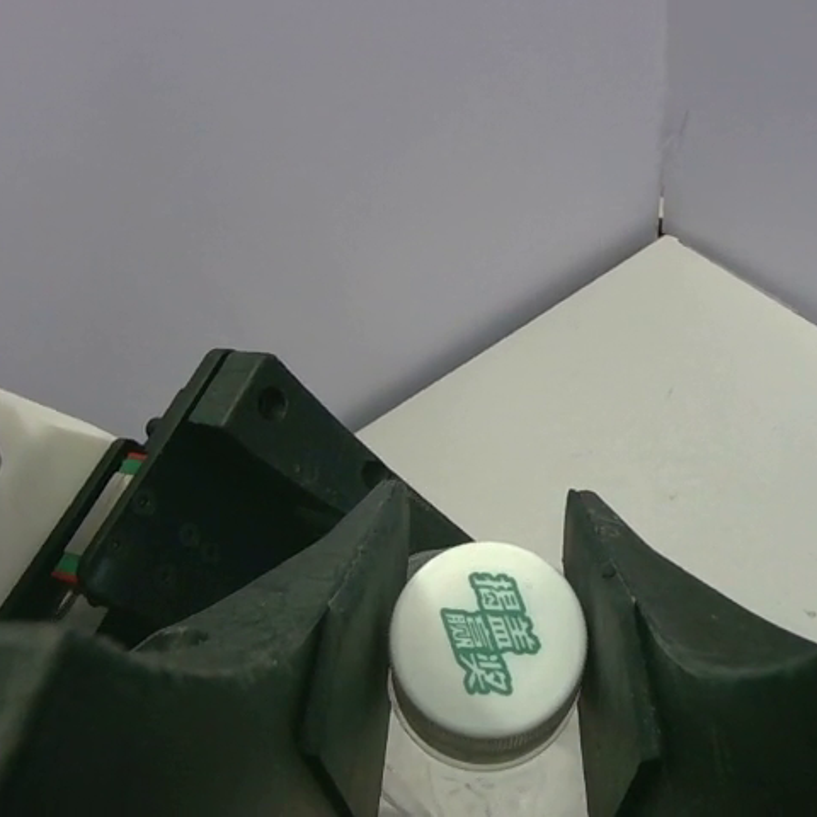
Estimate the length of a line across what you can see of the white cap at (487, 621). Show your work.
Real size ≈ 3.1 cm
Opposite edges: (487, 543), (487, 765)
Size in the image = 765 − 543 = 222 px
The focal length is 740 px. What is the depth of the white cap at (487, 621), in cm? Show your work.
Distance = focal length × real size ÷ size in the image = 740 × 3.1 ÷ 222 = 10.3 cm
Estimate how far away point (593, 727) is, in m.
0.105
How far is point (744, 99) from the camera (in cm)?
75.2
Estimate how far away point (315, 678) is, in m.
0.073
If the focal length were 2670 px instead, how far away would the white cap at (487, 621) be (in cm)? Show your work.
Distance = focal length × real size ÷ size in the image = 2670 × 3.1 ÷ 222 = 37.3 cm
